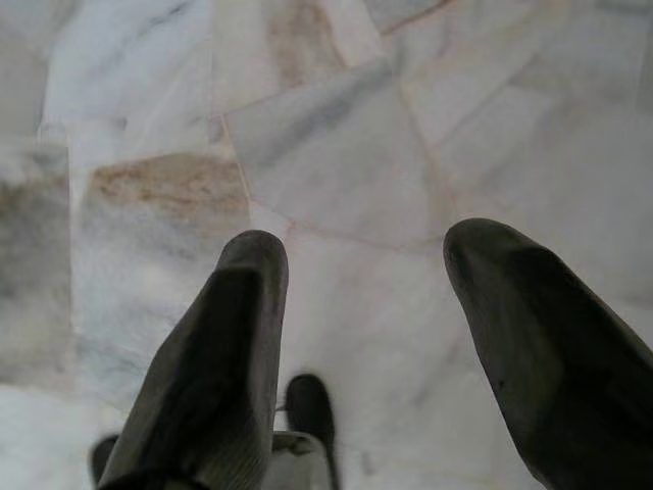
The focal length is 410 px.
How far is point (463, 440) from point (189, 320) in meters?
0.657

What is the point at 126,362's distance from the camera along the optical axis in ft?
2.151

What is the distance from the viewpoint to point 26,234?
2.317 ft

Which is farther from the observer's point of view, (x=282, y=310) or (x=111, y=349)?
(x=111, y=349)

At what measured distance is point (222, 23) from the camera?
0.762 metres

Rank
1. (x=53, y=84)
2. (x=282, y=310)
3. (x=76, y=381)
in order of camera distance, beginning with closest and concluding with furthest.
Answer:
(x=282, y=310), (x=76, y=381), (x=53, y=84)

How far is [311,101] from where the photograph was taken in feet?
2.362

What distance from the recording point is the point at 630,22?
834 mm

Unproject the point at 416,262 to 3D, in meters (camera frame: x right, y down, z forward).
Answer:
(0.144, 0.033, 0.660)

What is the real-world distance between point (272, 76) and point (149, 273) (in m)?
0.405

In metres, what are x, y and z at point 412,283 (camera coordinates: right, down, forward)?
(0.137, 0.066, 0.654)

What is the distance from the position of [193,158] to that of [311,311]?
0.335 metres

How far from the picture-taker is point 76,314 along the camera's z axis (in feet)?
2.214

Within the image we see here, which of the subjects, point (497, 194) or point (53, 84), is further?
point (53, 84)

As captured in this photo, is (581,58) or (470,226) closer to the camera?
(470,226)

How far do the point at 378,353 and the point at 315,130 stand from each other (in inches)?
15.20

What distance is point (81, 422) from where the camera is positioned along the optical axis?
64.4 cm

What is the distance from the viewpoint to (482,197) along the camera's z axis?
0.678 meters

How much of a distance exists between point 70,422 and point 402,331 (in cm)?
54.2

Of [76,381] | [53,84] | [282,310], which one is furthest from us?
[53,84]

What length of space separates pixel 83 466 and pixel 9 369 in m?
0.200

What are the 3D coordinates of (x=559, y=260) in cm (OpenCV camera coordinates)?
(4.2, 0.3, 7.4)

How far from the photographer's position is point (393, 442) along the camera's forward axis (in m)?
0.617
